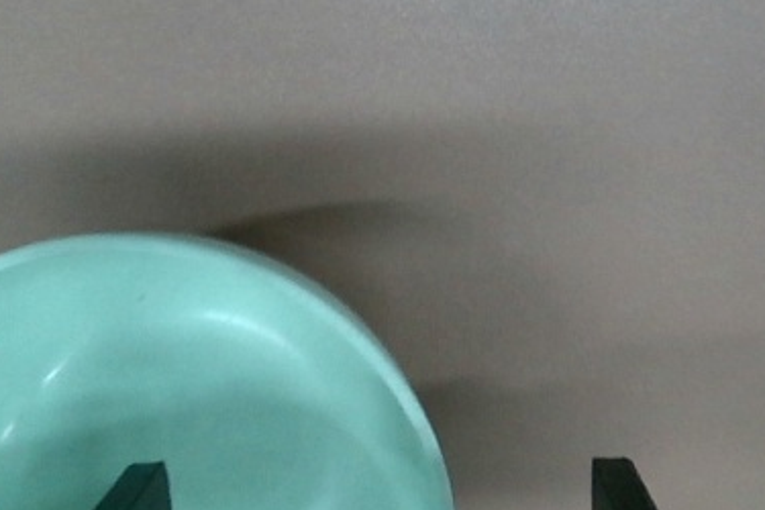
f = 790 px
> L/R offset to the green bowl near column 72, row 360 from the tips?
8.0cm left
> Quick check: fingertips to the green bowl near column 72, row 360, along the approach axis, how far?
3.7cm
> What up/down adjustment of the end effector, in its own frame, centers it on the green bowl near column 72, row 360?
1.4cm up
